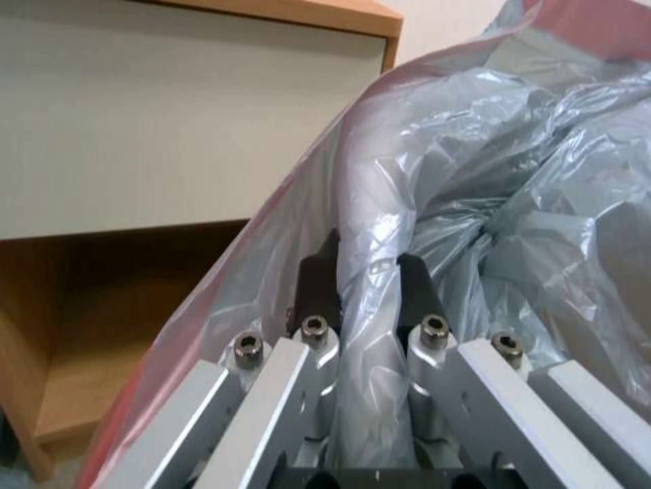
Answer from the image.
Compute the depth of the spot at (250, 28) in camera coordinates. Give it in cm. 25.8
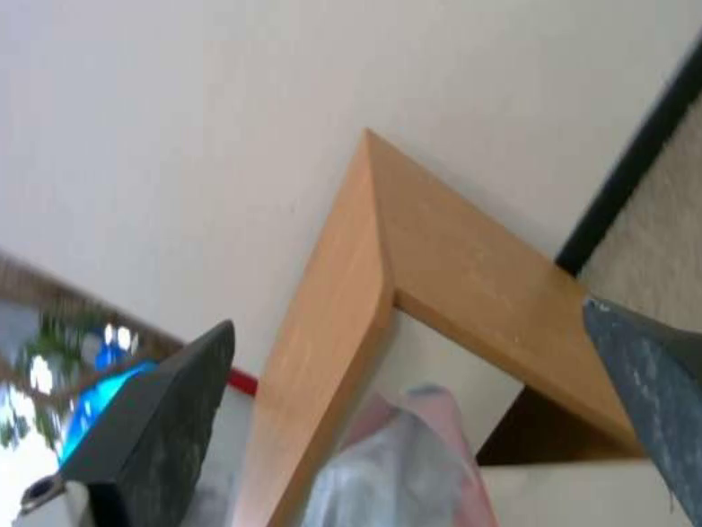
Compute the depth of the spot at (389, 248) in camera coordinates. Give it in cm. 41.3
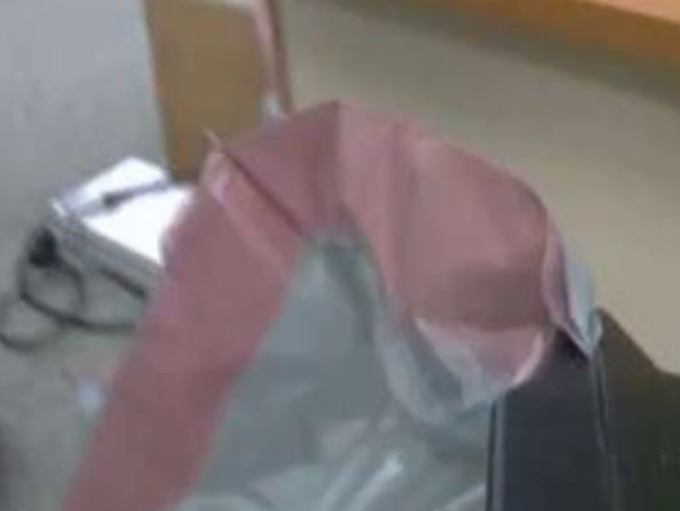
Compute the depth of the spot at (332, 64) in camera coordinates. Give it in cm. 47.5
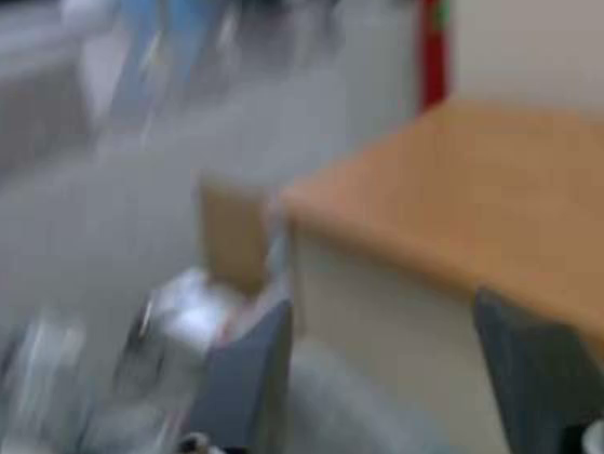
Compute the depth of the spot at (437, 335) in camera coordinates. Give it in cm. 42.7
